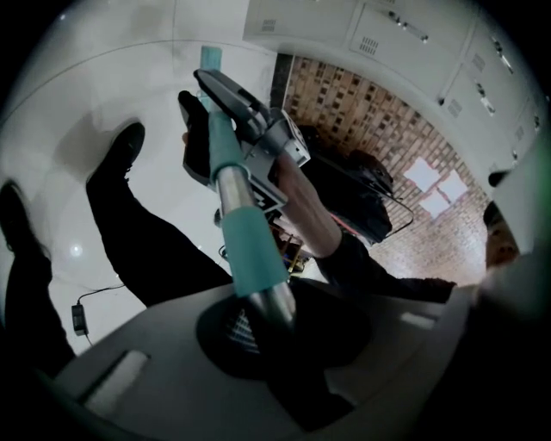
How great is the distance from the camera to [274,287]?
0.262 feet

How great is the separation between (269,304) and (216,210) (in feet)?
3.04

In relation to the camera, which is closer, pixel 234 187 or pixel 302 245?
pixel 234 187

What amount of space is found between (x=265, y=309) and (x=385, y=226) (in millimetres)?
1070

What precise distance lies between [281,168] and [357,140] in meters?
0.82

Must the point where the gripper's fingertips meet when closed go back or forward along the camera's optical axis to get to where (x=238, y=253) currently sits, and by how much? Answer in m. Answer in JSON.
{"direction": "back", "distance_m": 0.024}

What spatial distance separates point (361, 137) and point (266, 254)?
0.93 metres

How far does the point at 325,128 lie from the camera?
692 millimetres

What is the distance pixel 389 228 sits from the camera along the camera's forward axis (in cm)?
79.5

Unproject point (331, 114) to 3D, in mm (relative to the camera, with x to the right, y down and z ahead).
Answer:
(335, -633, 615)

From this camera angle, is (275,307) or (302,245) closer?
(275,307)

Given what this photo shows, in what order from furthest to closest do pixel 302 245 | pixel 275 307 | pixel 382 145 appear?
1. pixel 302 245
2. pixel 382 145
3. pixel 275 307

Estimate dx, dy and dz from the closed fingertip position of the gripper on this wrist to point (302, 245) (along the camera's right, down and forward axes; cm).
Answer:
(26.0, 19.9, 115.9)

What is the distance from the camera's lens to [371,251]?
4.489ft

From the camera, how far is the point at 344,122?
616mm

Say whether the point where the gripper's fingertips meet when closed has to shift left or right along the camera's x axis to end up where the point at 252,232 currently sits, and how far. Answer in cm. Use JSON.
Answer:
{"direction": "left", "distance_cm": 2.4}

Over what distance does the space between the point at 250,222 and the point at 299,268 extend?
1.33 meters

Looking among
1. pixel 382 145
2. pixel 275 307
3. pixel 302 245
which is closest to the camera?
pixel 275 307

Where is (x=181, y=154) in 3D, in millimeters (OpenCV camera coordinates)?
(-410, -287, 455)

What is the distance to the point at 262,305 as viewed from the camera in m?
0.07

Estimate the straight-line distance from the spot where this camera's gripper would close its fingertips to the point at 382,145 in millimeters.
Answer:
971

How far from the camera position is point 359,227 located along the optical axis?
29.73 inches

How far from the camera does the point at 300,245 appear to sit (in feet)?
4.23

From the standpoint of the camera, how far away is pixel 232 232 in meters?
0.09

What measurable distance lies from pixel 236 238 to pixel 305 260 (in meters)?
1.40

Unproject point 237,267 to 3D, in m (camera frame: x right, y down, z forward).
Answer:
(-0.026, 0.032, 0.084)
